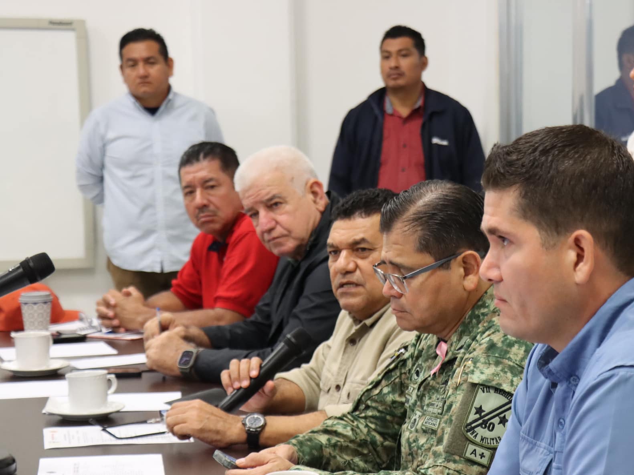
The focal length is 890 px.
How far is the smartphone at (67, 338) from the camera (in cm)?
306.4
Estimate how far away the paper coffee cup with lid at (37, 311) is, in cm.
305.7
